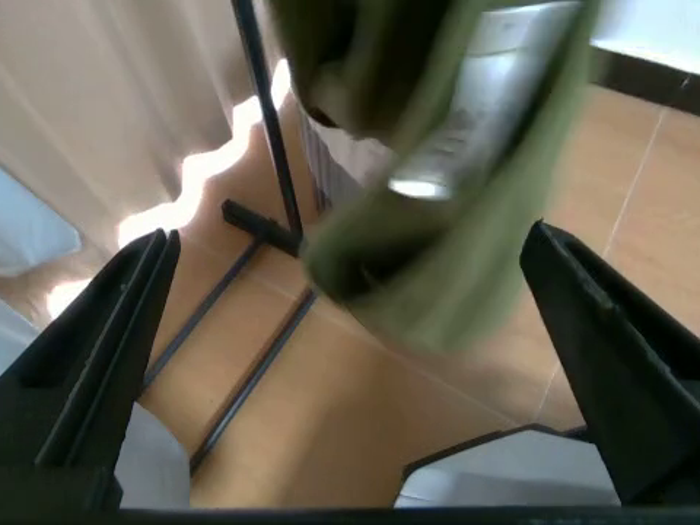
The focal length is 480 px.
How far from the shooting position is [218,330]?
0.85 meters

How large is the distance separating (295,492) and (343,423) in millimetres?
130

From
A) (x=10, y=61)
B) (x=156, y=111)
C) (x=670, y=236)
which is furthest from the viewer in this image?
(x=670, y=236)

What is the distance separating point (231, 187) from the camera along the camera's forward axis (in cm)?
100.2

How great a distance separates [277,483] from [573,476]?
44.8cm

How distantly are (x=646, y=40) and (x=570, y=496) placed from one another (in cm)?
100.8

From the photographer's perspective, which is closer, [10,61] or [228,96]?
[10,61]

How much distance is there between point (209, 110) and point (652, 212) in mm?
873

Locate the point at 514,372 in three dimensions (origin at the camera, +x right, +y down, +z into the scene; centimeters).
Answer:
(27.4, 18.6, 82.6)

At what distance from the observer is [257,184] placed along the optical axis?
1.01 m

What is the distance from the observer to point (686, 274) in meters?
0.90

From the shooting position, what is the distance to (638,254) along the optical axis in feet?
3.03

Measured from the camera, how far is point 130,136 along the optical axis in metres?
0.73

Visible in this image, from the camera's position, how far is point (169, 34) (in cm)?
70.5

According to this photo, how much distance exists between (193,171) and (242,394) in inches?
16.71

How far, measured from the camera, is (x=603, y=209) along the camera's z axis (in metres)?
0.98

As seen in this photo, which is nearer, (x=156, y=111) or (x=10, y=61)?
(x=10, y=61)

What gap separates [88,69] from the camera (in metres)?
0.62

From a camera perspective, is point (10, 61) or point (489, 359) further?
point (489, 359)

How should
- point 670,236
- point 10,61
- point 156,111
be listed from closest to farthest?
point 10,61 < point 156,111 < point 670,236

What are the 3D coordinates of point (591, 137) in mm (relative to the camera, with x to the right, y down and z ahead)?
(518, -270, 1070)

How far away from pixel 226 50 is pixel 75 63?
27.9 cm

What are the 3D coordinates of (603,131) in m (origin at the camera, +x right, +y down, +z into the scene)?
(0.546, -0.284, 1.076)
